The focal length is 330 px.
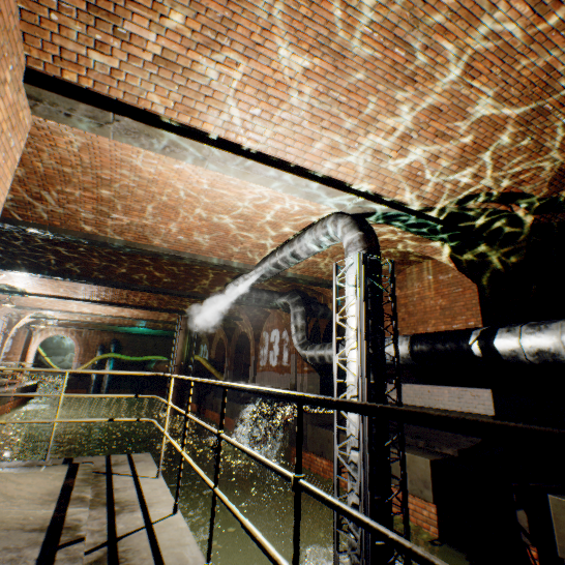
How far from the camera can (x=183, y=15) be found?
313 centimetres

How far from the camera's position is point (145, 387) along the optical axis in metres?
32.8

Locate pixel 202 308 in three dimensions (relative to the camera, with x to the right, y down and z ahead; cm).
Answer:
(-439, 140, 1850)

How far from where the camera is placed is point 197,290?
1383 cm

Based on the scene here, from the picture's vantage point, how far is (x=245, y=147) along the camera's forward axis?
4636 millimetres

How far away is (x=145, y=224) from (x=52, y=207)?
6.13ft

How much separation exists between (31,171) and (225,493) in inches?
574

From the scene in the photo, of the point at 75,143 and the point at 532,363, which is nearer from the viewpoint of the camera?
the point at 532,363

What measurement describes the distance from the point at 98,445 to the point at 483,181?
107ft

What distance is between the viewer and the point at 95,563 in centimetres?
265

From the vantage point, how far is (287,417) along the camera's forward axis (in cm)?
1327

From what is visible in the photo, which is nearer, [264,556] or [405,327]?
[405,327]

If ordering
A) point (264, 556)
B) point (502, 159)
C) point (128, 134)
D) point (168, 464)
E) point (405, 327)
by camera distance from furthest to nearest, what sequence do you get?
point (168, 464)
point (264, 556)
point (405, 327)
point (502, 159)
point (128, 134)

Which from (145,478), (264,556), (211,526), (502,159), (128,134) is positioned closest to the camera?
(211,526)

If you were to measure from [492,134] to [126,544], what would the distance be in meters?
6.26

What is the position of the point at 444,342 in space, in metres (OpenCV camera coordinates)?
(2.88, 1.04, 5.88)

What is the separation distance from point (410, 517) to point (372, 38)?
7.89 meters

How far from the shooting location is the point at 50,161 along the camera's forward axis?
5.83 m

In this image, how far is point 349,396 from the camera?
5.23 metres

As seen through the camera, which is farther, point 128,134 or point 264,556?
point 264,556

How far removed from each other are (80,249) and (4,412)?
44.1ft

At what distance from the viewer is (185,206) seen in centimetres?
720

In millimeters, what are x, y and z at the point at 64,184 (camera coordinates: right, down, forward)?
(-4289, -1948, 6548)
